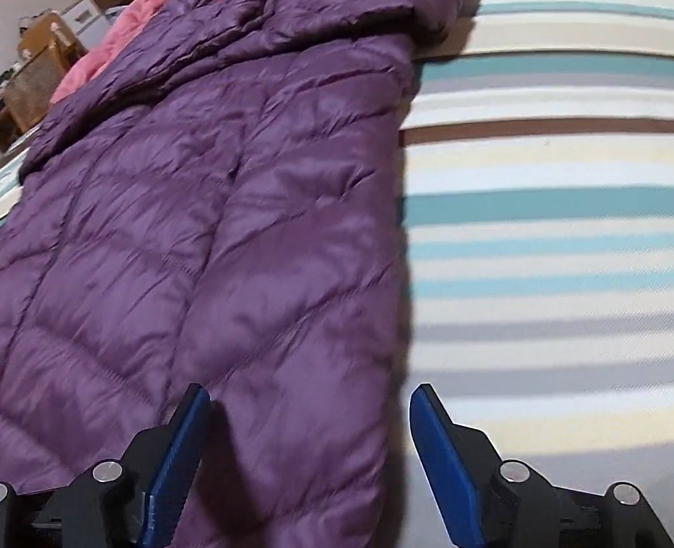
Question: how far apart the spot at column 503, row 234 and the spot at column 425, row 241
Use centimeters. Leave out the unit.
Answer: 2.9

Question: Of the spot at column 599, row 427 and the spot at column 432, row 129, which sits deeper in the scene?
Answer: spot at column 432, row 129

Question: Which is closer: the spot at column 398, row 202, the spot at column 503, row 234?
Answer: spot at column 503, row 234

